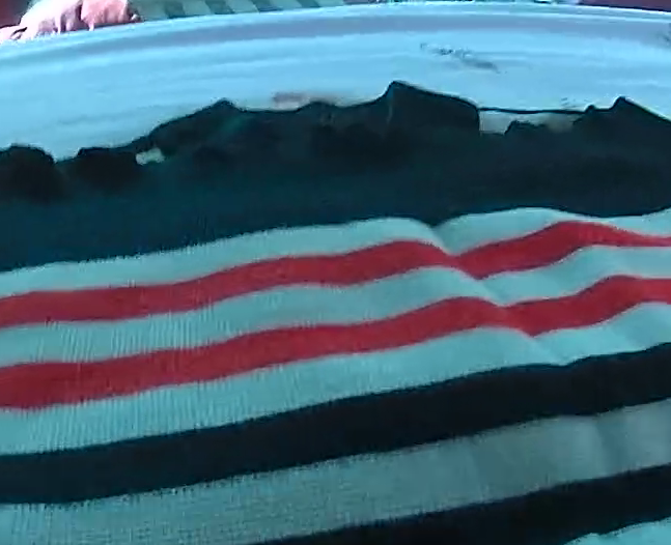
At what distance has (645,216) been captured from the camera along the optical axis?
308mm

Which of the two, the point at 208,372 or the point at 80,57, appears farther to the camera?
the point at 80,57

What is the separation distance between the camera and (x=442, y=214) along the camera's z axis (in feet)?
0.940

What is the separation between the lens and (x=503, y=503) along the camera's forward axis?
176mm

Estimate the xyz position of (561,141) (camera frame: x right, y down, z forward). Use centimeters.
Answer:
(11.2, -6.9, 37.3)

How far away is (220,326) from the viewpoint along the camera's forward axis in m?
0.225

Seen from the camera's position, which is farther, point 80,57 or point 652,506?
point 80,57

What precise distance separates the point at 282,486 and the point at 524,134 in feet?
0.848

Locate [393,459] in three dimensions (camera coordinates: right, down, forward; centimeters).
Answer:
(1.4, 4.5, 18.4)

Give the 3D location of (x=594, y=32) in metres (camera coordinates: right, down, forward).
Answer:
(0.210, -0.203, 0.589)

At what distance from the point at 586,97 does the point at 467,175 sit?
18.0 cm

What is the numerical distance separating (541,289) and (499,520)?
93 millimetres

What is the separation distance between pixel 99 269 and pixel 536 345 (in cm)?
14.3

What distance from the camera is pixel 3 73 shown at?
477mm

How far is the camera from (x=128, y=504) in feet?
0.555

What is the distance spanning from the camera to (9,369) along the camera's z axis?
0.207 meters

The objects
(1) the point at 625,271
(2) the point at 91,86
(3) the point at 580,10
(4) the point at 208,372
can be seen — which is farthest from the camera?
(3) the point at 580,10

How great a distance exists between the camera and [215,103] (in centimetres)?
39.5

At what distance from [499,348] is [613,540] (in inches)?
2.51

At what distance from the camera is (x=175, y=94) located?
433 mm

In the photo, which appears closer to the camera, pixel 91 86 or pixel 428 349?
pixel 428 349

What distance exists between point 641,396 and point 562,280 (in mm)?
55

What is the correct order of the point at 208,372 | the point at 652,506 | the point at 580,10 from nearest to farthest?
the point at 652,506, the point at 208,372, the point at 580,10
